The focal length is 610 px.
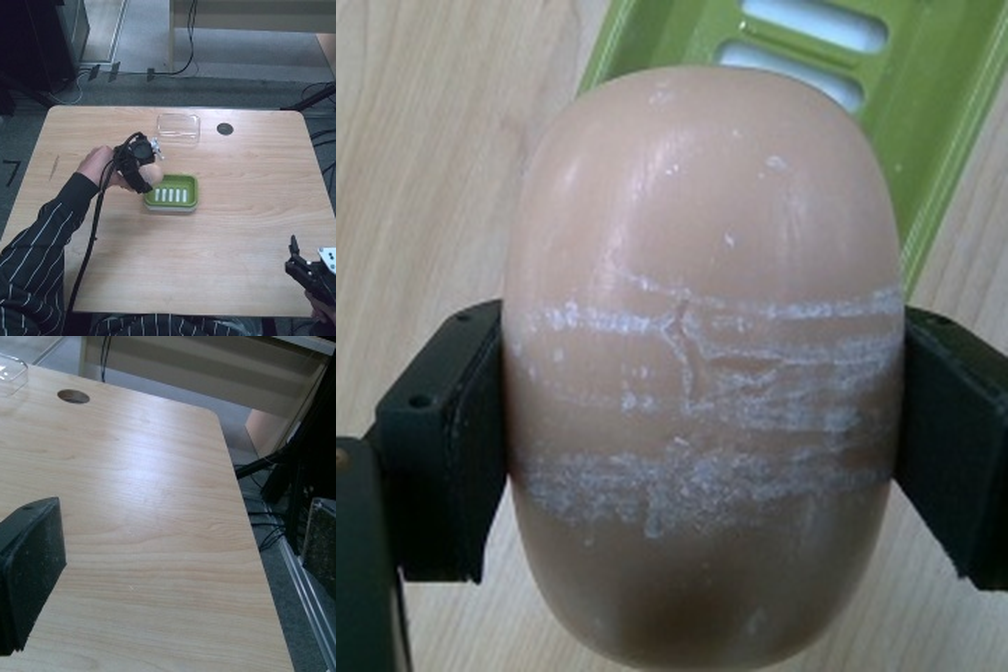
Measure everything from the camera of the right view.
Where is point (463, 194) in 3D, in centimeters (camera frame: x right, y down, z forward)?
(-6.4, -4.3, 18.1)

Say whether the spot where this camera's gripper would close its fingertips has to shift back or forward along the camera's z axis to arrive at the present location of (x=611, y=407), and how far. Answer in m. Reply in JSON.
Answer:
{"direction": "back", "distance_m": 0.034}

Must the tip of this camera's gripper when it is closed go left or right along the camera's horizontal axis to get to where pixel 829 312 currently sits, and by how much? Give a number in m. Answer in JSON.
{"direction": "right", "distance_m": 0.018}

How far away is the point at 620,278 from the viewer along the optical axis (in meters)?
0.077

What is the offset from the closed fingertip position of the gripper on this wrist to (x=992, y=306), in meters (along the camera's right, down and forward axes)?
(0.088, -0.015, 0.064)

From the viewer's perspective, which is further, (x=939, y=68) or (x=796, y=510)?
(x=939, y=68)

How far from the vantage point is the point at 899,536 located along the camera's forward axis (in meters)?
0.181

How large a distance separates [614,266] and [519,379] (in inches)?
0.88

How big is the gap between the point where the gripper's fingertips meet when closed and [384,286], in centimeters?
11.9

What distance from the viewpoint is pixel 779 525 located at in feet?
0.271

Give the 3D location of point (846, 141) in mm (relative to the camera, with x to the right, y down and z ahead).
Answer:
(24, -27, 86)

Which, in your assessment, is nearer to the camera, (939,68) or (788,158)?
(788,158)

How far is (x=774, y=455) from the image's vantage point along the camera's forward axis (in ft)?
0.265

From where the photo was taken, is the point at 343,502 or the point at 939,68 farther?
the point at 939,68

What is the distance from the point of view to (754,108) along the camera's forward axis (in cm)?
8.2

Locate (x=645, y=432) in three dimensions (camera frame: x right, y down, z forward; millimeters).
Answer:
(-4, 13, 79)

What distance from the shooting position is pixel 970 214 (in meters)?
0.176

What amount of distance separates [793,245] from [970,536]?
4.2cm

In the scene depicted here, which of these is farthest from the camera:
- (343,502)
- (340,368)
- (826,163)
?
(340,368)

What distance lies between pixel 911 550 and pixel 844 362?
0.406ft

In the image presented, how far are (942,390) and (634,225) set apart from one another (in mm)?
47

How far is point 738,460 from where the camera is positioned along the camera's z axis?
80 mm

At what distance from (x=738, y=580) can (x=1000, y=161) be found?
14.9cm

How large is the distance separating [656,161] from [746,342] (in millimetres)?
26

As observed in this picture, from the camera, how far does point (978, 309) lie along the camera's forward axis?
0.178 m

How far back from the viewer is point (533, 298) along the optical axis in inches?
3.22

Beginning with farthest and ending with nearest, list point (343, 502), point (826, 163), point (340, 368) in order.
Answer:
point (340, 368)
point (826, 163)
point (343, 502)
